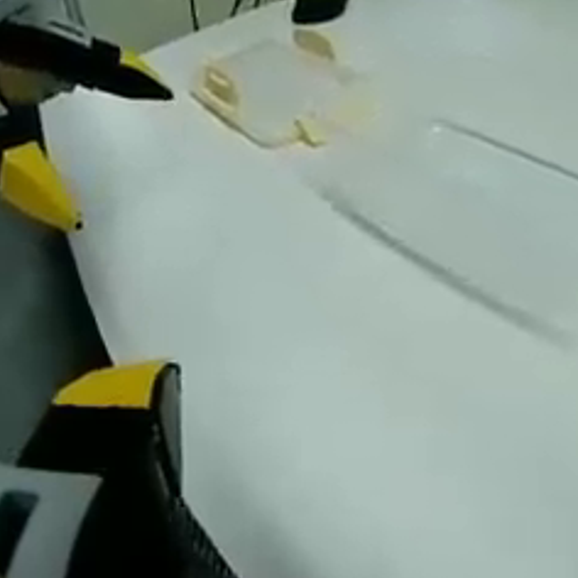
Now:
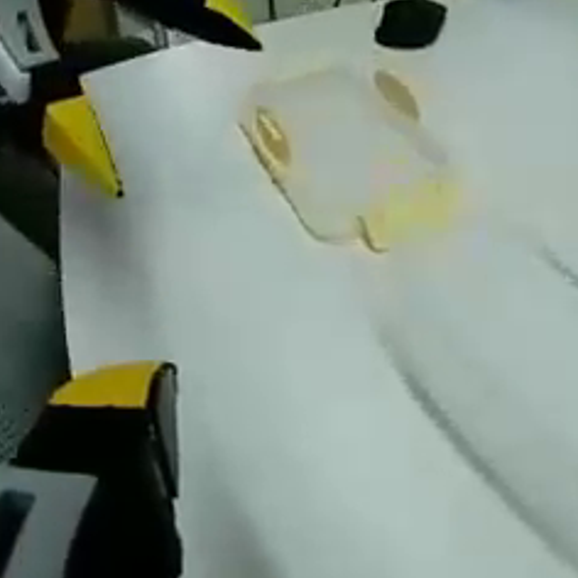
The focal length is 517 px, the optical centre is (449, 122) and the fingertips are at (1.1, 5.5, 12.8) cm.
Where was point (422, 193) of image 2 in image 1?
[349, 105]
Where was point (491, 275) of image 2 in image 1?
[410, 144]
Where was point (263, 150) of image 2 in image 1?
[212, 100]
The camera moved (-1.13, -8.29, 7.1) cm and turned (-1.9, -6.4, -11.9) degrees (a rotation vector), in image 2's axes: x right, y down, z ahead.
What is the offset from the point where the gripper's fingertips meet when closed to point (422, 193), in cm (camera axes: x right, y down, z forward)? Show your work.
Match in image 1: (349, 105)
Lens distortion: small
Without the rotation = (349, 105) rotated by (1.9, 6.4, 11.9) degrees = (415, 74)
Parallax in y = 74 - 193 = -119 px
Pixels from centre = 74 - 122 = -48 px
Depth = (focal length · move down - pixels from centre · move ahead) / parallax = (517 · (-8.29) - (-48) · 7.1) / (-119) = (-4285.93 - (-340.8)) / (-119) = -3945.13 / (-119) = 33.2 cm
Right of the camera = (x - centre x) · depth / focal length = (422 - 449) · 33.2 / 517 = -1.7 cm
Down from the camera = (y - centre y) · depth / focal length = (193 - 122) · 33.2 / 517 = 4.6 cm
From the fingertips = (right, down, depth) - fingertips = (-1.7, 4.6, 33.2) - (1.1, 5.5, 12.8) = (-2.8, -0.9, 20.4) cm
Would closing now pinch that exact spot? no
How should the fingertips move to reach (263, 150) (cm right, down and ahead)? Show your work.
Match in image 1: (212, 100)
Lens distortion: too large to triangulate
Estimated depth ≈ 32.8 cm
Right of the camera ≈ -12.4 cm
Down from the camera ≈ 1.9 cm
From the fingertips = (right, down, depth) - fingertips = (-12.4, 1.9, 32.8) - (1.1, 5.5, 12.8) = (-13.5, -3.6, 20.0) cm
Would closing now pinch that exact spot? no
